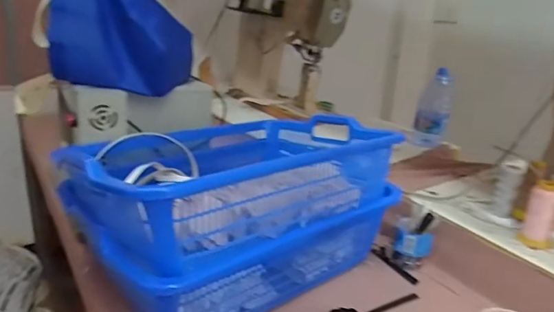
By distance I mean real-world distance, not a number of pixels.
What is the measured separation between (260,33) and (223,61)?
0.29 meters

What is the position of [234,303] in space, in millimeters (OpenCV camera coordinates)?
(-63, 219, 652)

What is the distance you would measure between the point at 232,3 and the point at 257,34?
0.19 metres

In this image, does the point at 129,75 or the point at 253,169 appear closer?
the point at 253,169

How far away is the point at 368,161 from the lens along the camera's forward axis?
0.76m

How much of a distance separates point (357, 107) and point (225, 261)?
2160mm

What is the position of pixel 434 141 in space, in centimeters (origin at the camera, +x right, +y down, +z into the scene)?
(48.7, -4.3, 135.4)

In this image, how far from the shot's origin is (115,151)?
815mm

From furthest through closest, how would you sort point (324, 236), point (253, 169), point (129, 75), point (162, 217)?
point (129, 75)
point (324, 236)
point (253, 169)
point (162, 217)

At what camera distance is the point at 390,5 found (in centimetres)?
237.2

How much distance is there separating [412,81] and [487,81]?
0.40 meters

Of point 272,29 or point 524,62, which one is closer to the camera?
point 272,29

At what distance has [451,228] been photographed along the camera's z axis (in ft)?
3.36

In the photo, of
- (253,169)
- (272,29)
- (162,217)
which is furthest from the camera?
(272,29)

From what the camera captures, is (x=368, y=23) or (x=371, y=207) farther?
(x=368, y=23)

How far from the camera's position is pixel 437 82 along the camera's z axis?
1.30m

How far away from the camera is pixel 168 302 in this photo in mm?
560

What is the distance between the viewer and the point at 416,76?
8.287ft

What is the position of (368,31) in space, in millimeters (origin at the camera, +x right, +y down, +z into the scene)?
(513, -699, 2472)

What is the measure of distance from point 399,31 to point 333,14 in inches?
44.39

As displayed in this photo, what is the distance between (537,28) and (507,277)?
178.3cm

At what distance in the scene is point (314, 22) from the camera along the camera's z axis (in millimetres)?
1489

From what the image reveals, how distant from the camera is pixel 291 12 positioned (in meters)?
1.54
